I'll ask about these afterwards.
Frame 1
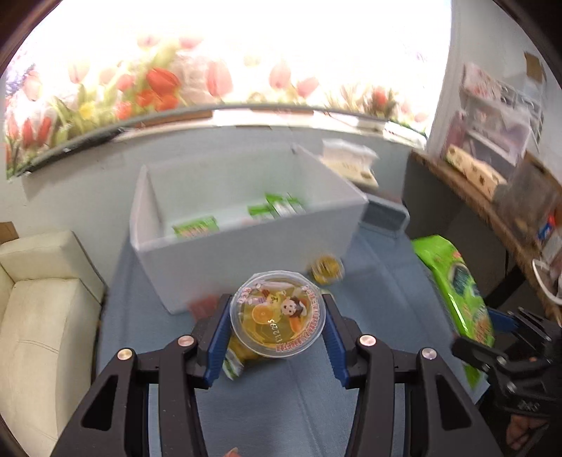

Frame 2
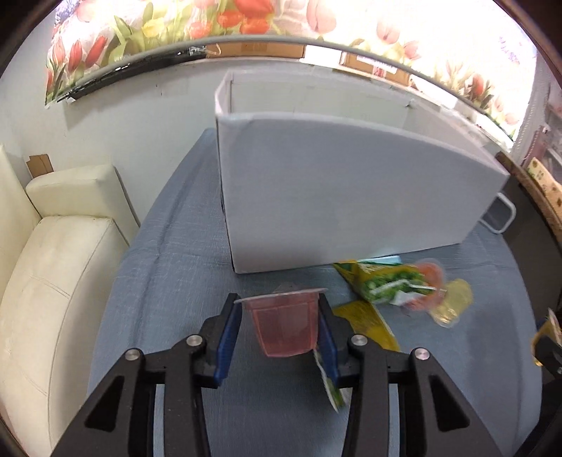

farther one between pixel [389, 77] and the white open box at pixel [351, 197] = Pixel [389, 77]
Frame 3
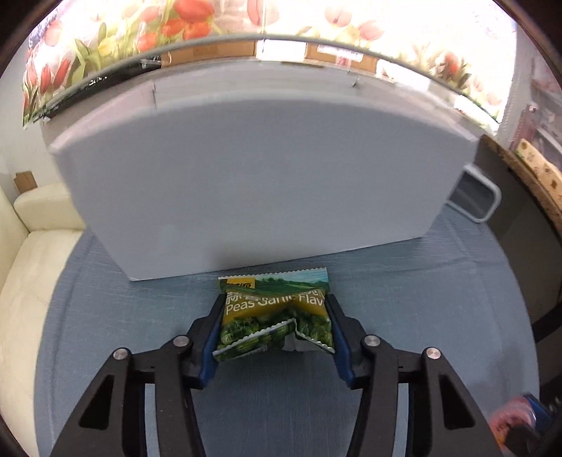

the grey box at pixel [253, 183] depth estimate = 10.4 cm
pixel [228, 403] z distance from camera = 9.8 cm
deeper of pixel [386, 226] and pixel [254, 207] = Pixel [386, 226]
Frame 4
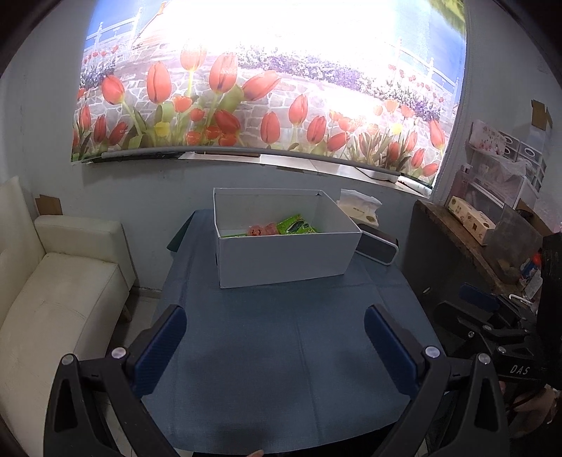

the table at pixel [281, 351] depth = 31.6 cm
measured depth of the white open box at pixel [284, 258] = 39.9 cm
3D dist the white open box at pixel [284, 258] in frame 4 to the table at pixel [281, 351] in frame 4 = 16.7 cm
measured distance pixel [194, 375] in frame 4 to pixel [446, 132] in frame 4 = 112.2 cm
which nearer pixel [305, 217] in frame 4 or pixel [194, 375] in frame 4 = Pixel [194, 375] in frame 4
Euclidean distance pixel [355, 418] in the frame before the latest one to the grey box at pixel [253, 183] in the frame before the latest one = 14.9 cm
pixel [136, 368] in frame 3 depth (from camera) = 6.0 cm
